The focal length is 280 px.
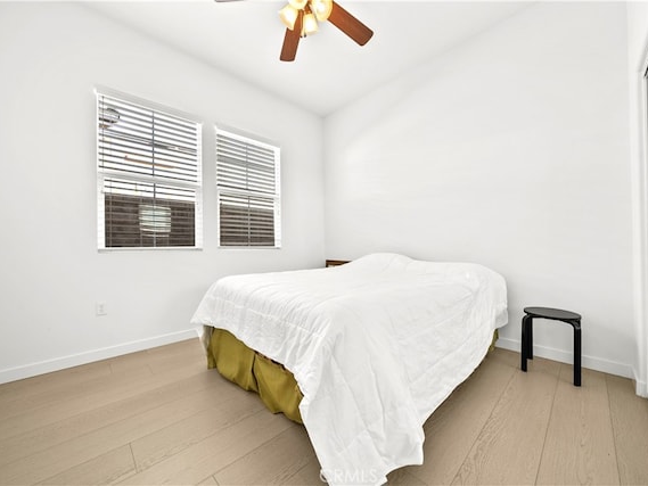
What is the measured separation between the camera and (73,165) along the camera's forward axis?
2.16m

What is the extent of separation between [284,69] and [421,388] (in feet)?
10.6

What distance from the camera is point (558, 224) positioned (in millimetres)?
2102

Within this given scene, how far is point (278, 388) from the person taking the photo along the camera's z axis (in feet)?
4.79

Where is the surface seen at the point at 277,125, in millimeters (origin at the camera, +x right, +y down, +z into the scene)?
(-596, -1497, 3530)

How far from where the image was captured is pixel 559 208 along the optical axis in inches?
82.6

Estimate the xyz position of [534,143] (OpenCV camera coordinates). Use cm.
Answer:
(169, -80, 221)

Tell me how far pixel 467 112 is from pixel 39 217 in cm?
362

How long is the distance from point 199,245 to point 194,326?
810 mm

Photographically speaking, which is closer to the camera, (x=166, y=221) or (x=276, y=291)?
(x=276, y=291)

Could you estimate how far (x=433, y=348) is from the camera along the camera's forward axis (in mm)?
1366

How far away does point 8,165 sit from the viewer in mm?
1910

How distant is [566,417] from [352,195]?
2.87 m

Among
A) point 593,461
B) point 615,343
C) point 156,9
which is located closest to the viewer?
point 593,461

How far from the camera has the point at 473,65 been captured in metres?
2.58

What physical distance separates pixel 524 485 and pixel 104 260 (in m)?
2.94

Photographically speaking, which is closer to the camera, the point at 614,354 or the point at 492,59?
the point at 614,354

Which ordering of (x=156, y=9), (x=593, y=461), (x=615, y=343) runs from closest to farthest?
(x=593, y=461), (x=615, y=343), (x=156, y=9)

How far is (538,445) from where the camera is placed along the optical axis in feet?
4.02

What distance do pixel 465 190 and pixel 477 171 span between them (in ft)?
0.64

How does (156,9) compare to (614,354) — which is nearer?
(614,354)

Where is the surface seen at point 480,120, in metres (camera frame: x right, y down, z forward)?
(1.43, -1.13, 2.52)

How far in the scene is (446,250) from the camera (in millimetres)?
2707
